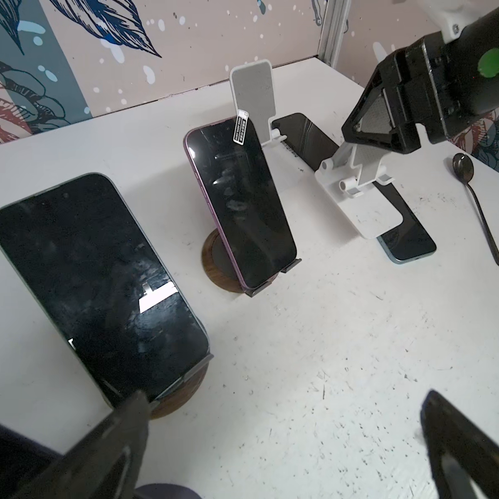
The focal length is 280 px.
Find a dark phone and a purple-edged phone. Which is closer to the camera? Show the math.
Dark phone: at (92, 276), depth ≈ 18.4 cm
Purple-edged phone: at (239, 203), depth ≈ 26.1 cm
Depths: 18.4 < 26.1
Answer: dark phone
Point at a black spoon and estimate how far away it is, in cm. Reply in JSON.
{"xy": [477, 207], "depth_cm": 43.9}
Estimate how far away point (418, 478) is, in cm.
23.2
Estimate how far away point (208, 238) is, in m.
0.334
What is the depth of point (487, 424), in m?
0.263
